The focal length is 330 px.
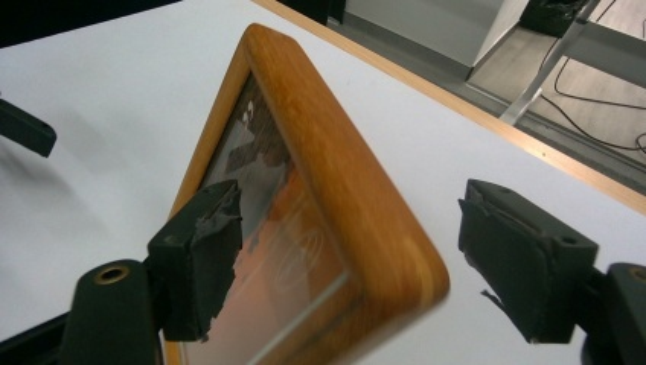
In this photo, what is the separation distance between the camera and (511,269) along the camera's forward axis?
7.7cm

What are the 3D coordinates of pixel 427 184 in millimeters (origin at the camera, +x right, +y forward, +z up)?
(96, 300, -1)

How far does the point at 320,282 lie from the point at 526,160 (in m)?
0.33

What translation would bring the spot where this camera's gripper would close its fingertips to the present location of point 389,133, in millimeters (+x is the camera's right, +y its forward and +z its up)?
(60, 227, 60)

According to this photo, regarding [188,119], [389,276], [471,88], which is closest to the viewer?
[389,276]

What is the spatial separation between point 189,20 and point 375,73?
252 mm

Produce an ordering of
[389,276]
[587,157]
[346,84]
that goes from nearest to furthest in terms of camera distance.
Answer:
[389,276], [346,84], [587,157]

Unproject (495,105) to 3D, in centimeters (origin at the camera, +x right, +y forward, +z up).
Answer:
(84.1, 158.6, 37.6)

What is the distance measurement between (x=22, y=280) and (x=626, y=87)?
2578 millimetres

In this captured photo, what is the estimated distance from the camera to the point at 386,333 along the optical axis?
0.232 ft

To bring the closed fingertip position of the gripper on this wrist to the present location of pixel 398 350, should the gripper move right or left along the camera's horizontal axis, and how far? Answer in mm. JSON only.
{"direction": "right", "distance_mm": 40}

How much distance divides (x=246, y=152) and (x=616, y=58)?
70.09 inches

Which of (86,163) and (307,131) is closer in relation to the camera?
(307,131)

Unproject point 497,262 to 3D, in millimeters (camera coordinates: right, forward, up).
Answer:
(44, 82, -20)

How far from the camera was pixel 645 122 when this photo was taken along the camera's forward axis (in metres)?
1.64

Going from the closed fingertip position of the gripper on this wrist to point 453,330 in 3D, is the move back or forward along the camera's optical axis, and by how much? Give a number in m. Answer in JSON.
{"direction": "forward", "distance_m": 0.108}

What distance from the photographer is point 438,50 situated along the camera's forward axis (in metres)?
1.69

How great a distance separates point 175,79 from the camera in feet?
1.15

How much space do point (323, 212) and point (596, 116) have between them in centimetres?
209.2

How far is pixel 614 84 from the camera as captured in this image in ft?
6.04

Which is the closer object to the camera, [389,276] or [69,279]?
[389,276]

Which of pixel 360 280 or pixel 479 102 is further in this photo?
pixel 479 102

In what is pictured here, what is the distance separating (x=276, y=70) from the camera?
11.1 cm

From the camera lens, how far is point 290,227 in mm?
102

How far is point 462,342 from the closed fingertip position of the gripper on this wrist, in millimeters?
165

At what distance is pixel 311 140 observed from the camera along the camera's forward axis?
9.1 centimetres

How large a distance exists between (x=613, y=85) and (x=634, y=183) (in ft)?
2.50
